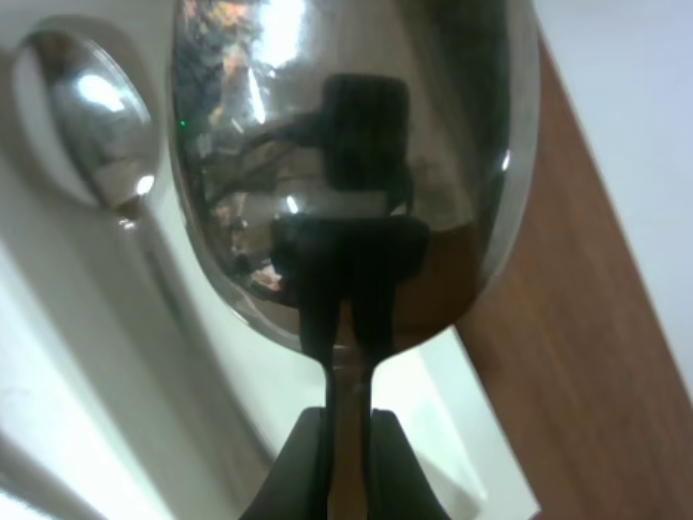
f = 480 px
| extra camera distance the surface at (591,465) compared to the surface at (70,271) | 0.11m |
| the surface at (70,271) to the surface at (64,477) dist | 0.08m |
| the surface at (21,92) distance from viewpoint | 0.17m |
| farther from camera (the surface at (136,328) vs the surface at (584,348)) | the surface at (584,348) |
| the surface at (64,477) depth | 0.18m |
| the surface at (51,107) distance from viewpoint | 0.17m |
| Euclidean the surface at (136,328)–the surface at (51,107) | 0.09m |
